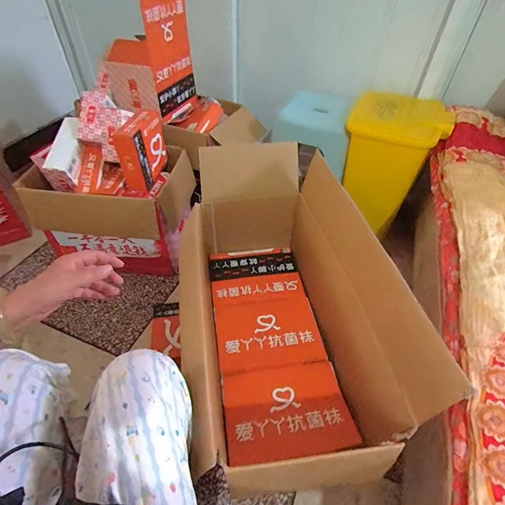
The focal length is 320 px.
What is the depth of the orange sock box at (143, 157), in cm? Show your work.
Endpoints: (134, 114), (147, 193)
True span ~ 24.2 cm
Span in the image = sqrt((147 - 134)**2 + (193 - 114)**2) = 80 px
Distance = focal length * true span / span in the image = 320 * 24.2 / 80 = 96.8 cm
